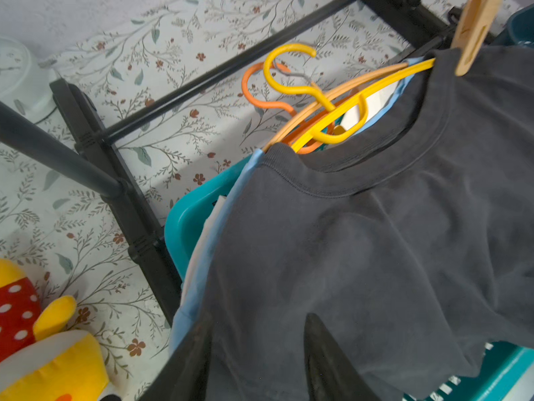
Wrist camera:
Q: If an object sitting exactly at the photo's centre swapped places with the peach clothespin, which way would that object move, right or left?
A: Right
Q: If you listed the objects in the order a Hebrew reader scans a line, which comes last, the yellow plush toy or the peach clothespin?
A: The yellow plush toy
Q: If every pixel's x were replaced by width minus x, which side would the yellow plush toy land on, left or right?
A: Right
